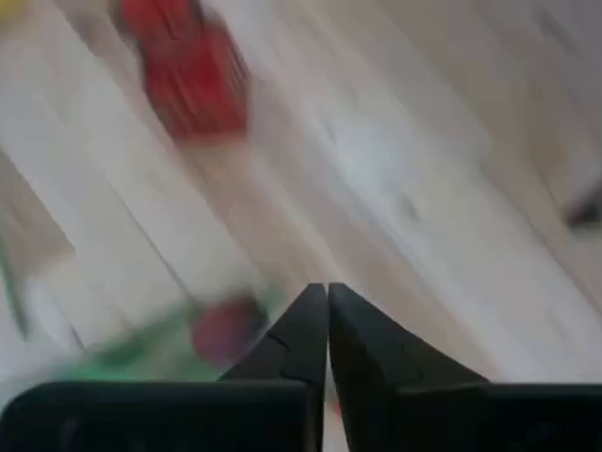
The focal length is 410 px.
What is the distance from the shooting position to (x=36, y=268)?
26.2 cm

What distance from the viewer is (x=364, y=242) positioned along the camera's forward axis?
0.267 meters

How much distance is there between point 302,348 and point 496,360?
0.790 ft

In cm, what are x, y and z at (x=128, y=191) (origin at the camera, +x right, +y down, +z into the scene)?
(-11.5, -2.3, 26.7)

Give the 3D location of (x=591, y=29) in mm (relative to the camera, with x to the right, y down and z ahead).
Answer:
(196, -133, 280)

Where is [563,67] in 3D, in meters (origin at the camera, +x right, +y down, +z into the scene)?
(0.177, -0.107, 0.278)

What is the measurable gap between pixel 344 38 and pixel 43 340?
0.931 ft

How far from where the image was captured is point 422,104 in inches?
10.81

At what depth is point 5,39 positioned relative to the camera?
273 millimetres

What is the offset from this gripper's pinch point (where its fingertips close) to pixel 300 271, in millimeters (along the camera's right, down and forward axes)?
(-8, 11, 156)

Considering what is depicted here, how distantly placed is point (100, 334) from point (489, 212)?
266 millimetres

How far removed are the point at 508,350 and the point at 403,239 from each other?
0.321 ft

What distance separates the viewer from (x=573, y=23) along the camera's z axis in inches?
11.02

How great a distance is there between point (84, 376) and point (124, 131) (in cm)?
16.3

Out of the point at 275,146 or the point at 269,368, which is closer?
the point at 269,368

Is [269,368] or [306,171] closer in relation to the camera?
[269,368]

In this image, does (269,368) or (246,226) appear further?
(246,226)

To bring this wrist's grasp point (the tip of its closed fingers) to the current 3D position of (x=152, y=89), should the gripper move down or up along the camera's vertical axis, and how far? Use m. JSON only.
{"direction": "up", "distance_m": 0.089}

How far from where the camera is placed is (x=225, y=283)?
26.4cm

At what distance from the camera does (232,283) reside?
10.39 inches

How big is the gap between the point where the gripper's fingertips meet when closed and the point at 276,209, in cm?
16.3

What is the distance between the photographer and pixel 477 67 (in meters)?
0.277

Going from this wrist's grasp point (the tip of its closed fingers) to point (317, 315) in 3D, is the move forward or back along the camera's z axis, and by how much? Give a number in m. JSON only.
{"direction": "back", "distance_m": 0.027}

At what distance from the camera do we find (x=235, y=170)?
0.884 ft

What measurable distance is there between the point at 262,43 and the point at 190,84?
0.297ft
